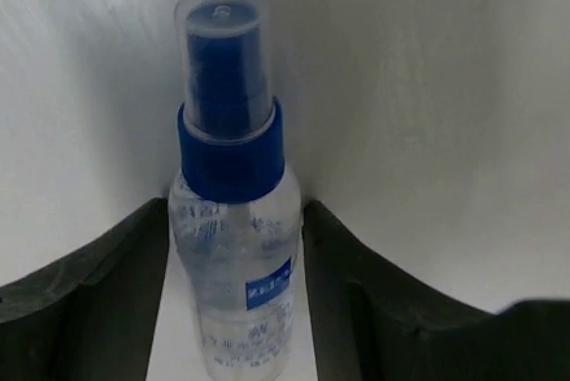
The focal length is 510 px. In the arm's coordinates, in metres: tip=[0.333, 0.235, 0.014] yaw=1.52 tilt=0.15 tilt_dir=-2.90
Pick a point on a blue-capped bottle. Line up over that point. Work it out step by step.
Blue-capped bottle: at (235, 193)
Where the gripper would land: (234, 209)
Offset right in the picture ~ 0.002 m
Offset up in the picture ~ 0.030 m
Picture right, in the arm's axes = (cos(yaw), sin(yaw)) = (cos(1.52), sin(1.52)) = (0.051, 0.999)
Picture up, in the arm's axes = (-sin(yaw), cos(yaw)) = (-0.999, 0.051)
Move = offset right * picture right + offset up * picture up = 0.002 * (0.051, 0.999) + 0.030 * (-0.999, 0.051) = (-0.030, 0.004) m
Target = tip + move = (0.333, 0.235) + (-0.030, 0.004) = (0.303, 0.239) m
Distance to move = sqrt((-0.030)**2 + 0.004**2) = 0.030 m
Lined up to begin with (within 0.02 m)? 0.030 >= 0.02, so no
